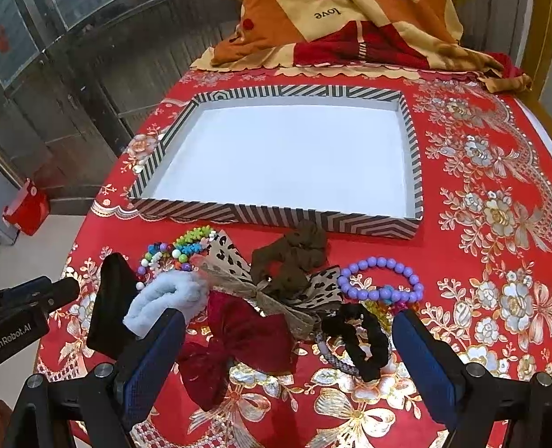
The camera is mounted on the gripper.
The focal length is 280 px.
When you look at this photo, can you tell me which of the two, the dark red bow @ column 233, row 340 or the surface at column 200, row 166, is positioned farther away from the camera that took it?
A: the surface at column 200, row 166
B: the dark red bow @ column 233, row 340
A: the surface at column 200, row 166
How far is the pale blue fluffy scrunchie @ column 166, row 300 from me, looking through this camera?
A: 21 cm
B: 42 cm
A: 21 cm
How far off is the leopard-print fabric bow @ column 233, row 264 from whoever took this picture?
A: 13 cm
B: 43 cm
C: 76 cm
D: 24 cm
D: 24 cm
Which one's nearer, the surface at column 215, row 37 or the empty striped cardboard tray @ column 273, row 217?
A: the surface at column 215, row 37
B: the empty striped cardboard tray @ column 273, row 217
B: the empty striped cardboard tray @ column 273, row 217
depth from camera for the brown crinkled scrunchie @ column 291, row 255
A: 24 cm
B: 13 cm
A: 24 cm
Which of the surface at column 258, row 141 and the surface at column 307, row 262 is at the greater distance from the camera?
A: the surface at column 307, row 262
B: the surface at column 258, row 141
B: the surface at column 258, row 141
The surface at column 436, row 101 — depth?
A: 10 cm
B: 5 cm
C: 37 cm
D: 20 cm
C: 37 cm
